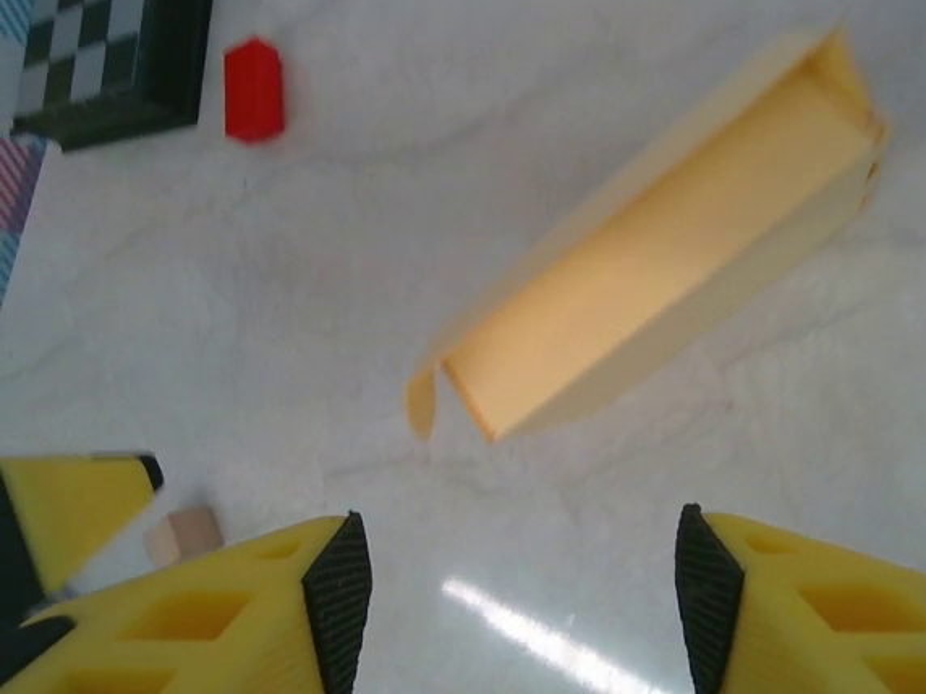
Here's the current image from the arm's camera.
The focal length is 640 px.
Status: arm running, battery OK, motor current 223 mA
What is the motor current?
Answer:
The motor current is 223 mA.
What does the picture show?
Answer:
A gripper with yellow and black fingers is above a pale marbled surface with an open, pale yellow box and a few small objects on it.
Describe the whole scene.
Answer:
A pale marbled surface holds a long, open yellowish box, a red block and a small tan block. A dark object with a checkered top sits in the upper left corner, beside some patterned material at the edge. Yellow gripper fingers with black ridged pads reach in from the bottom, and a bright streak of light reflects between them.
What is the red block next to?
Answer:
The dark checkered object
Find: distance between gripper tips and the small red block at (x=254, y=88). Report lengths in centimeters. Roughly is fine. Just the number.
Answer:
40
